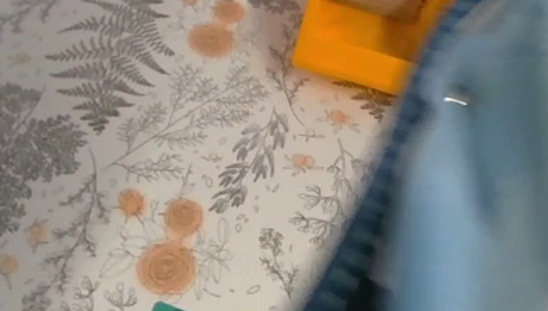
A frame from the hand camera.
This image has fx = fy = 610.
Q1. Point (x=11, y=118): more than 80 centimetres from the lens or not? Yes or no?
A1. no

